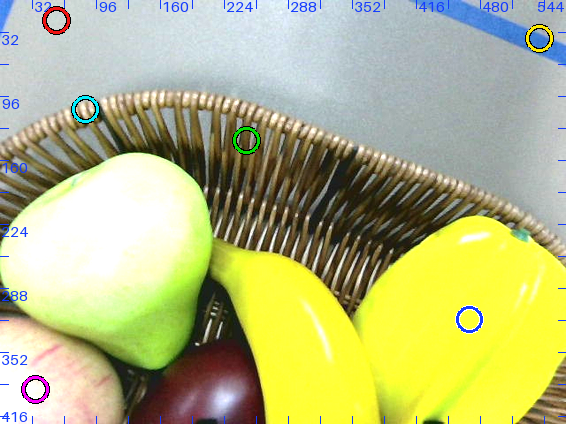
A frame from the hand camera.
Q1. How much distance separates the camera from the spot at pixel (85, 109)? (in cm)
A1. 15.9

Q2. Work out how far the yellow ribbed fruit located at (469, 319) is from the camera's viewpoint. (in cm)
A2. 14.2

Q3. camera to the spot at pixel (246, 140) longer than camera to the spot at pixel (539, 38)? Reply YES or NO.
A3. NO.

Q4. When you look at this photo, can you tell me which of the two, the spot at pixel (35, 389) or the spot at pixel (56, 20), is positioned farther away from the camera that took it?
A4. spot at pixel (56, 20)

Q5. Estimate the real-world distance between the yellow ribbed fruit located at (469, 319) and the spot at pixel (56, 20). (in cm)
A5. 22.5

